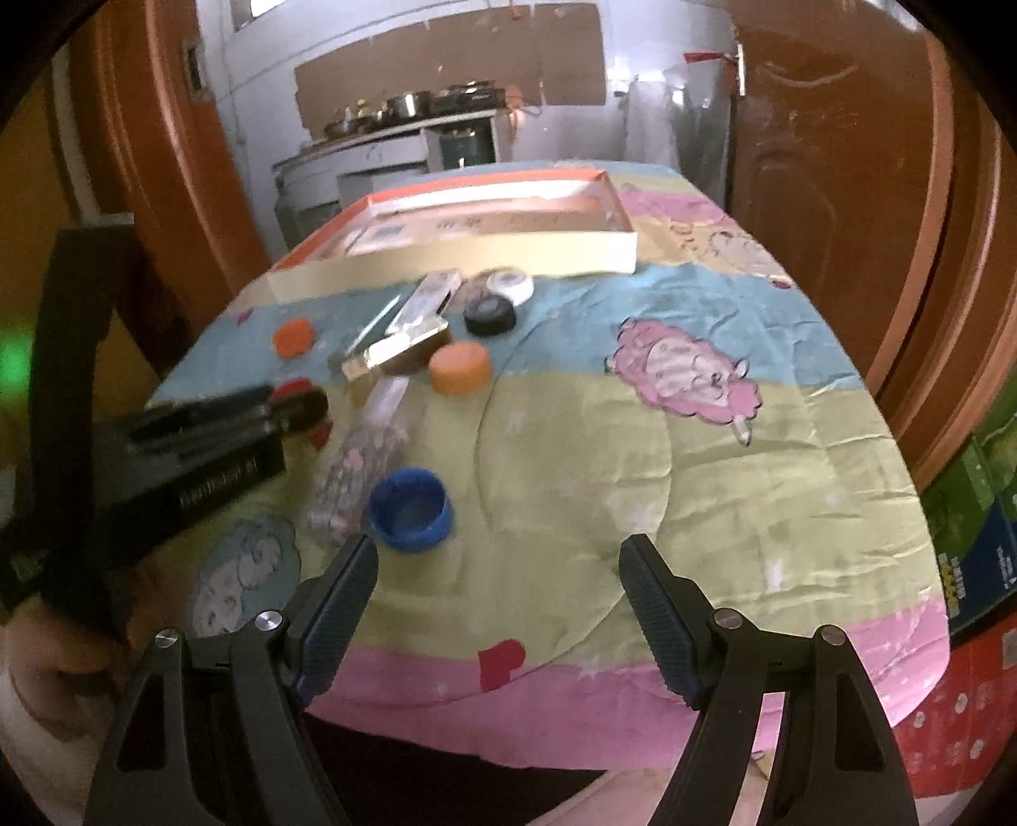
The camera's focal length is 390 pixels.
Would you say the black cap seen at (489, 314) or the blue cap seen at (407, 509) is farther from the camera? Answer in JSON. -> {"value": "black cap"}
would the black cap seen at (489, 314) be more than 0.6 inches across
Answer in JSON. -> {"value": true}
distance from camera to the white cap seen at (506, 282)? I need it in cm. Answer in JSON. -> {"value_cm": 23.2}
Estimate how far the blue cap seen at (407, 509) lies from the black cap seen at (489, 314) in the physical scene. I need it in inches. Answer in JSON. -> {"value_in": 4.8}
